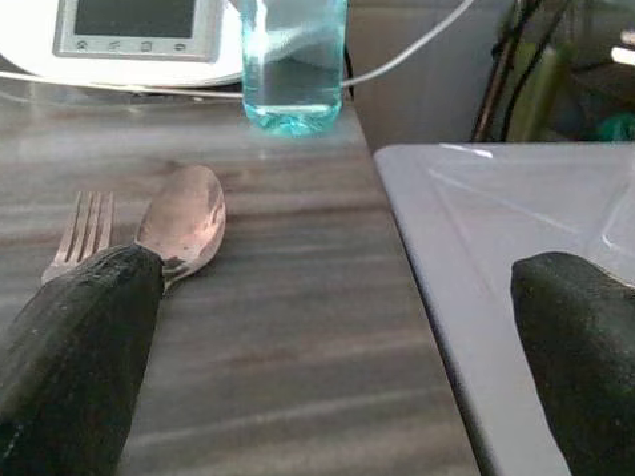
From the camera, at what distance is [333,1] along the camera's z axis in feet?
1.077

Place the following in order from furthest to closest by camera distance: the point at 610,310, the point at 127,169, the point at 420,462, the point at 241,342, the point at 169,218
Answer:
the point at 127,169 > the point at 169,218 > the point at 241,342 > the point at 420,462 > the point at 610,310

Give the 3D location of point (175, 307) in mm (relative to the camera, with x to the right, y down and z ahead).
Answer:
(-58, 28, 216)

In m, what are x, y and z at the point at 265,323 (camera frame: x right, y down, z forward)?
(-0.021, 0.034, 0.210)

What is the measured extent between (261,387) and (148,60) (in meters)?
0.298

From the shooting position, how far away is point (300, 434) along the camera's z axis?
169mm

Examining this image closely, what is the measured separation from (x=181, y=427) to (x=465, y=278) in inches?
5.58

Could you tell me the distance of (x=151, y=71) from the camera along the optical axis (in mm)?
393

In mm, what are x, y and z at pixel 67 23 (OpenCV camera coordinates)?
(-189, -162, 399)

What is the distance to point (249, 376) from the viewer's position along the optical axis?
187 mm

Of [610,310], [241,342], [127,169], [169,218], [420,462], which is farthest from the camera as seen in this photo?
[127,169]

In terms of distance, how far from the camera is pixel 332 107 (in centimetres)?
36.9

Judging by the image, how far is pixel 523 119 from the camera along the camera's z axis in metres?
0.630

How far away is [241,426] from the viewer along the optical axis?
17.0cm

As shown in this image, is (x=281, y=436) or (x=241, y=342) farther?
(x=241, y=342)

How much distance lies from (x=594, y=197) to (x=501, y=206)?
60 mm

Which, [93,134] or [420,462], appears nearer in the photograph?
[420,462]

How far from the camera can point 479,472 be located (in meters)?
0.168

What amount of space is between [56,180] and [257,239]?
13.4 cm

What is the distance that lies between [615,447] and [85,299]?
2.86 inches

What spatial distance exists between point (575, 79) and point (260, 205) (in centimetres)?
44.8

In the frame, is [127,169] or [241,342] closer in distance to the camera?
[241,342]

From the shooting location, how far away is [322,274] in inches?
9.42
